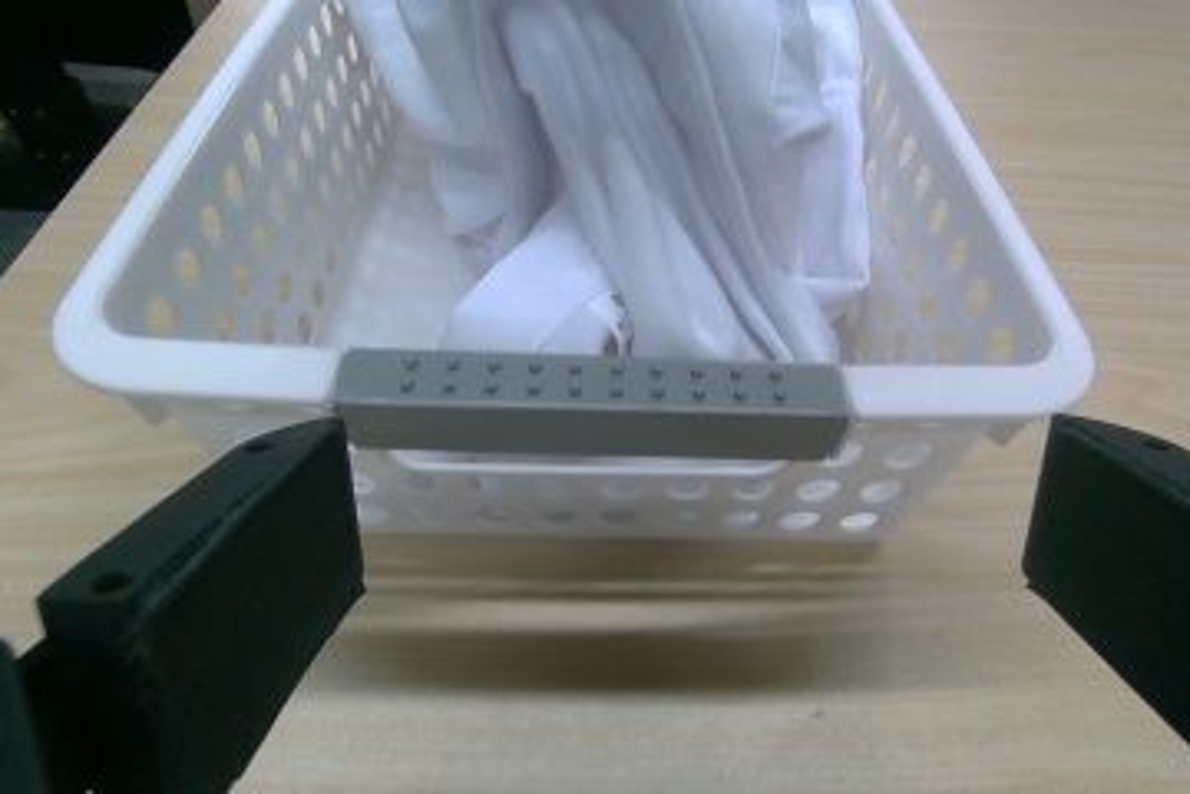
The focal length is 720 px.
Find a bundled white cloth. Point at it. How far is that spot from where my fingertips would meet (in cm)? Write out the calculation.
Where the fingertips would meet: pixel (683, 445), depth ≈ 11.4 cm
Bundled white cloth: pixel (639, 124), depth ≈ 14.7 cm
Ahead = object depth - fingertip depth = 14.7 - 11.4 = 3.3 cm
Right of the fingertips ≈ -0.6 cm
Down from the fingertips ≈ -6.3 cm
Straight-line distance = √(ahead² + right² + down²) = √(3.3² + (-0.6)² + (-6.3)²) = 7.1 cm
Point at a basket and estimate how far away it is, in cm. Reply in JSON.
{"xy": [269, 289], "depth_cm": 17.7}
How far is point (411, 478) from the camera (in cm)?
14.6
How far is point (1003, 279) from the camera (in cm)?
14.2
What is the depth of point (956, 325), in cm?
15.7
